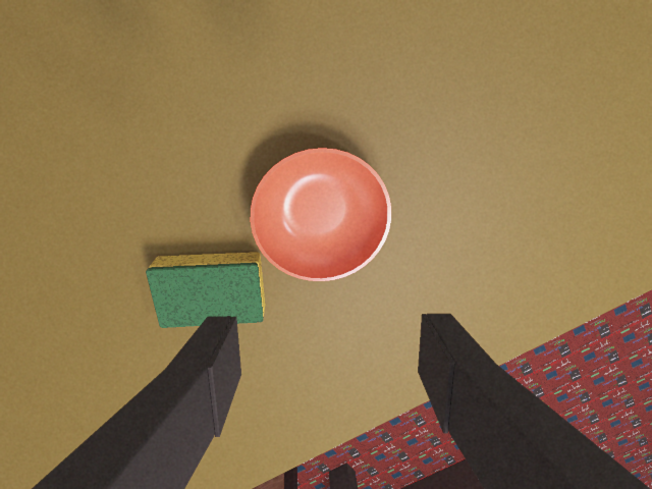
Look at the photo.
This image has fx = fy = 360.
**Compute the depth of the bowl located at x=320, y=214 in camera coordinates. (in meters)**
0.332

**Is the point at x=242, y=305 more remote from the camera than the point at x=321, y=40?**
yes

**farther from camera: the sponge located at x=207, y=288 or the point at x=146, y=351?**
point at x=146, y=351

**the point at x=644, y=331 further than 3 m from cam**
no

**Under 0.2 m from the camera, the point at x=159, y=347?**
no

